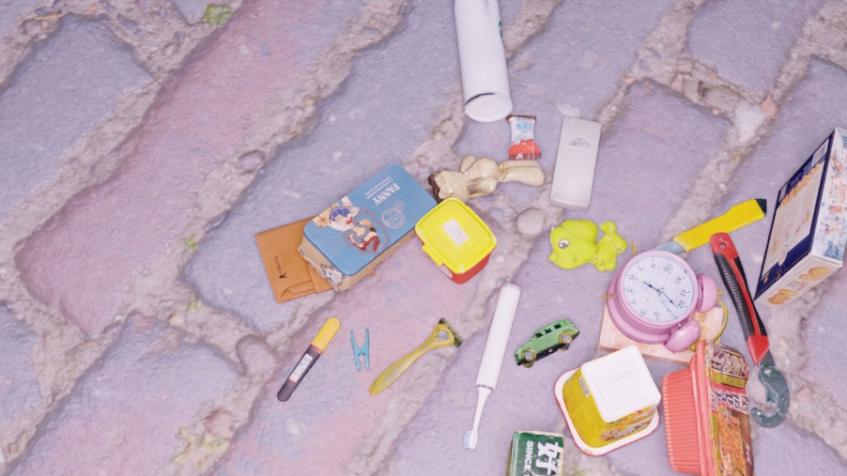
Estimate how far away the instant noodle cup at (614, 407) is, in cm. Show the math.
Edge pixels: (566, 425), (657, 386)
True size ≈ 12.0 cm
Apparent size = sqrt((657 - 566)^2 + (425 - 386)^2) = 99 px
Focal length ≈ 860 px
Distance = focal length * true size / apparent size = 860 * 12.0 / 99 = 104.2 cm
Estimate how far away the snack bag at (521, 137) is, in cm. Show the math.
Edge pixels: (523, 115), (523, 159)
True size ≈ 6.2 cm
Apparent size = 159 - 115 = 44 px
Distance = focal length * true size / apparent size = 860 * 6.2 / 44 = 121.2 cm
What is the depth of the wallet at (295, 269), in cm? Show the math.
Edge pixels: (283, 225), (303, 296)
True size ≈ 9.6 cm
Apparent size = sqrt((303 - 283)^2 + (296 - 225)^2) = 74 px
Distance = focal length * true size / apparent size = 860 * 9.6 / 74 = 111.6 cm
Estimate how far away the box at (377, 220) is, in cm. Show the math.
Edge pixels: (314, 269), (416, 180)
True size ≈ 17.2 cm
Apparent size = sqrt((416 - 314)^2 + (269 - 180)^2) = 135 px
Distance = focal length * true size / apparent size = 860 * 17.2 / 135 = 109.6 cm
